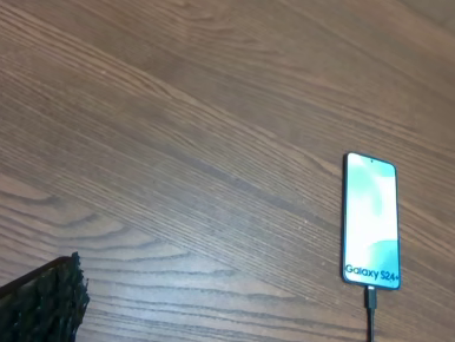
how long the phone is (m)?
around 0.15 m
